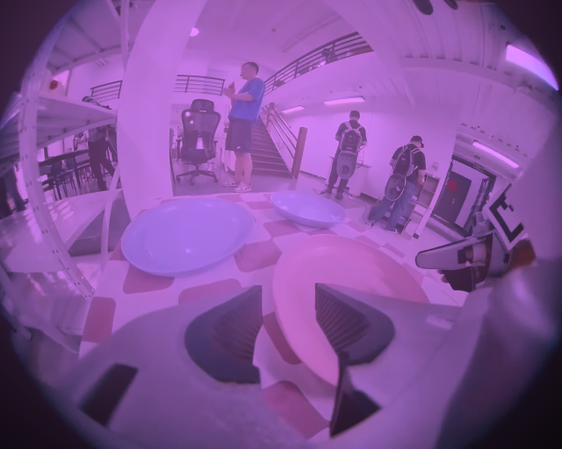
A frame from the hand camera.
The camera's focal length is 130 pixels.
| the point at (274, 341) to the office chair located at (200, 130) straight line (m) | 2.11 |
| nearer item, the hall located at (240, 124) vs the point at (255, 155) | hall located at (240, 124) |
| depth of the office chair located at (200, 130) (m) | 1.37 |
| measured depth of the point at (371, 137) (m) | 2.49 |
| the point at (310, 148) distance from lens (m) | 4.12 |
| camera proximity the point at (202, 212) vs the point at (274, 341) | point at (274, 341) |
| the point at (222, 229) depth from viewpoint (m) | 0.26 |
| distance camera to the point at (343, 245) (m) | 0.25 |
